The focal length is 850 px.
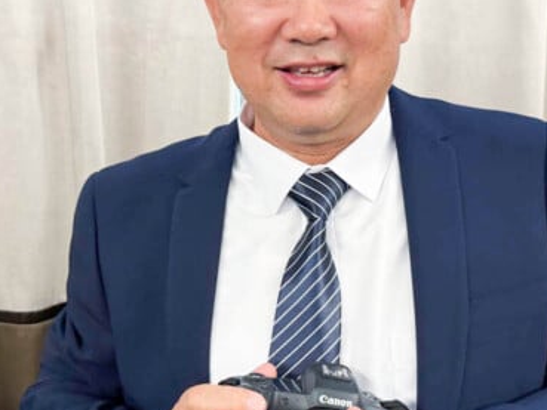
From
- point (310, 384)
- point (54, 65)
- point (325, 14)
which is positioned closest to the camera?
point (310, 384)

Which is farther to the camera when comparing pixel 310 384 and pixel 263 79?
pixel 263 79

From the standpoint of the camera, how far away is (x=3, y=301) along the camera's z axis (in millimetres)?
1320

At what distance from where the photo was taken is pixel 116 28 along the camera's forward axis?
133 cm

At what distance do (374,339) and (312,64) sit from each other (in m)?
0.32

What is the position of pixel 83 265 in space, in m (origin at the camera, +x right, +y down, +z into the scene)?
(-0.24, 0.08, 1.07)

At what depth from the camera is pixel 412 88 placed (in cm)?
143

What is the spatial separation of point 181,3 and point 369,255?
548 millimetres

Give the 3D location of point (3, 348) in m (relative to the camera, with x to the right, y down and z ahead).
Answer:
(-0.42, 0.23, 1.33)

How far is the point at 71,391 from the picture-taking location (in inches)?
41.7

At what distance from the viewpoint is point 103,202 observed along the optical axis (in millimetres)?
1077

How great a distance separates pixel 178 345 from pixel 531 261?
420 millimetres

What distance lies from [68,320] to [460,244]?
0.50 m

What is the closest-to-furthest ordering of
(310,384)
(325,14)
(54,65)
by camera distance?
(310,384), (325,14), (54,65)

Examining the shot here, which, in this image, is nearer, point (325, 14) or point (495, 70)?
point (325, 14)

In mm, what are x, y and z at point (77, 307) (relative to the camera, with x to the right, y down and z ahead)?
(-247, 129, 1075)

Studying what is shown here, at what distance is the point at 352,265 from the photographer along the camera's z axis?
1.01 metres

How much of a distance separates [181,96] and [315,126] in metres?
0.45

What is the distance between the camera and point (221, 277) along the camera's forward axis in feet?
3.40

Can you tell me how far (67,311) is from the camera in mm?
1098

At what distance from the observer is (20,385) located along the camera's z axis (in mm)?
1349

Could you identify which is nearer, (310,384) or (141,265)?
(310,384)

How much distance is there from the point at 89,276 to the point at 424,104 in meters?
0.48
